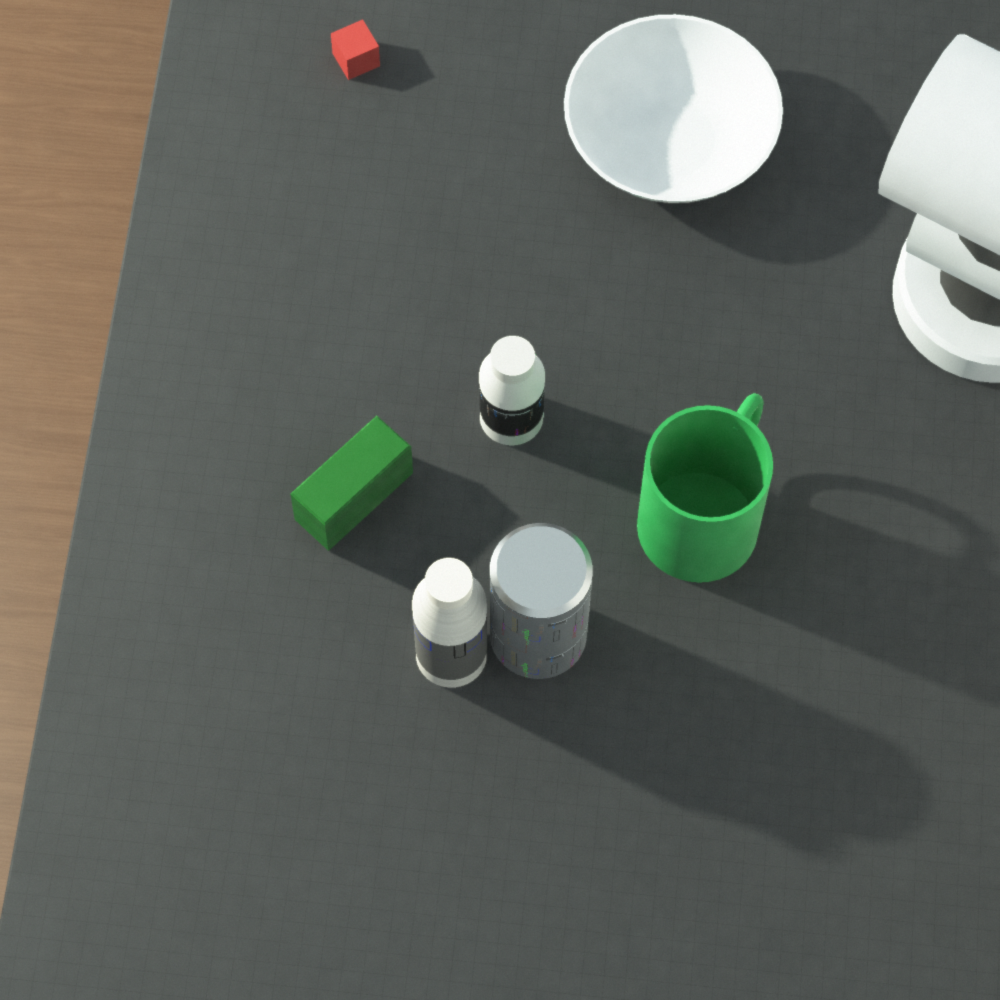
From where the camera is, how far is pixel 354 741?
177.6 cm

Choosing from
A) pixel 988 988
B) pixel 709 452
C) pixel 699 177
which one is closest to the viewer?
pixel 988 988

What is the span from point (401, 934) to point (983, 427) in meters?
0.546

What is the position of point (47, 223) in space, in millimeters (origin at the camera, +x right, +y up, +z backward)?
(-491, 300, -2876)

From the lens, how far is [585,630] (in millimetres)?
1765

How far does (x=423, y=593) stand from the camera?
1.700m

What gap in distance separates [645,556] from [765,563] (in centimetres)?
8.3

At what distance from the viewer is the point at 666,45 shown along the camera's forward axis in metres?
1.968

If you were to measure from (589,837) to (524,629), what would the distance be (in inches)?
5.96

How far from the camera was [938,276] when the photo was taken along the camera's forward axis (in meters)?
1.881

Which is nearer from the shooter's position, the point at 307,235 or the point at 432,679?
the point at 432,679

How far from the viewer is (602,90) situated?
6.436 ft

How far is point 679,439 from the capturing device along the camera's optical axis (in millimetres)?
1794

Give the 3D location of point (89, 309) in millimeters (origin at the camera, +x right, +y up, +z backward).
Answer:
(-439, 204, -2834)

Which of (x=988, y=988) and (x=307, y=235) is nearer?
(x=988, y=988)

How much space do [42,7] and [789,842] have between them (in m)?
1.627

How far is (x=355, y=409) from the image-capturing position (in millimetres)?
1876
